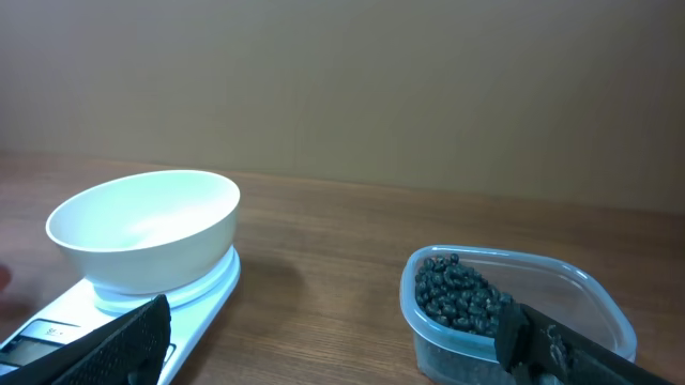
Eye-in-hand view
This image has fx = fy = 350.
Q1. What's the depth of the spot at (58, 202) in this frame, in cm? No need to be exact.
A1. Approximately 55cm.

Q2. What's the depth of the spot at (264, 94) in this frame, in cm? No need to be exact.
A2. Approximately 62cm.

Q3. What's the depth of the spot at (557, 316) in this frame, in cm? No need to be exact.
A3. Approximately 31cm.

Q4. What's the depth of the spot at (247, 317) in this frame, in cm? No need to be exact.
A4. Approximately 34cm.

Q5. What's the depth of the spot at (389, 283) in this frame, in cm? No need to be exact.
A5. Approximately 39cm.

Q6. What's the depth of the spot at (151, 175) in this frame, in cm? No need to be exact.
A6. Approximately 40cm.

